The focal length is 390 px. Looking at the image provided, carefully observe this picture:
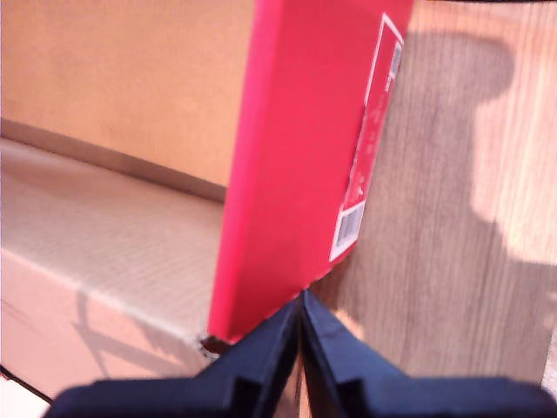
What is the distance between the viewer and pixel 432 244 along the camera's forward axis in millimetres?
168

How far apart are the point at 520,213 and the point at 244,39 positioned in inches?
5.70

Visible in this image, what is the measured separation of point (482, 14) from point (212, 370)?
0.15 meters

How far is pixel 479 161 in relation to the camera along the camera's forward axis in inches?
6.16

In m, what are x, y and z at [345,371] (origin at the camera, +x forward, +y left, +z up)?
(0.081, -0.012, -0.032)

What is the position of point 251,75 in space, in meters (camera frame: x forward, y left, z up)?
(0.081, 0.008, 0.029)

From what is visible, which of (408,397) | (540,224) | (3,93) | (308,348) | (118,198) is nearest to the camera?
(408,397)

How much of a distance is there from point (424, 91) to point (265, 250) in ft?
0.35

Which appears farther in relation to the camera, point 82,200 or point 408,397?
point 82,200

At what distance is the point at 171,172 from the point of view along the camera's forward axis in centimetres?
22.5

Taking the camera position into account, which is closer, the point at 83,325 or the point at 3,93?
the point at 83,325

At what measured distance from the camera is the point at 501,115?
0.15 metres

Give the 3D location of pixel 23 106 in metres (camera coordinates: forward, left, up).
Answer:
(0.274, 0.184, 0.077)

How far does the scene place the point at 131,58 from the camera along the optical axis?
0.23 meters

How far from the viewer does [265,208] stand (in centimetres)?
9.4

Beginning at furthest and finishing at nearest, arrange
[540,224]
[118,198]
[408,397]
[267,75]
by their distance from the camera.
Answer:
[118,198] → [540,224] → [267,75] → [408,397]

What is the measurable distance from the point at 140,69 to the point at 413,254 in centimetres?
17.9

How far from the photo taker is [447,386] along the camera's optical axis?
5.6cm

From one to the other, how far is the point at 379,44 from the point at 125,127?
16.4 centimetres

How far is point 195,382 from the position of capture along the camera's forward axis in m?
0.06

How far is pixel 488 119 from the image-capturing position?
0.15 meters

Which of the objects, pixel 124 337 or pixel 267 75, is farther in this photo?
pixel 124 337

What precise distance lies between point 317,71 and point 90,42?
0.658 feet
